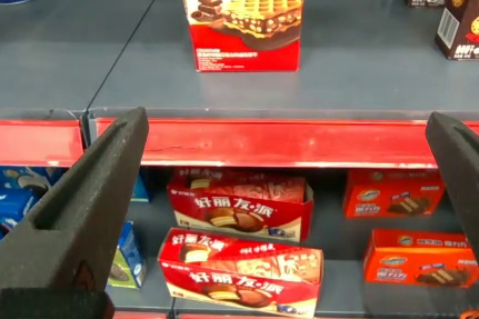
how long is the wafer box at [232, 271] 21.2 cm or so.
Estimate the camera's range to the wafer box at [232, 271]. Maybe 46.6 cm.
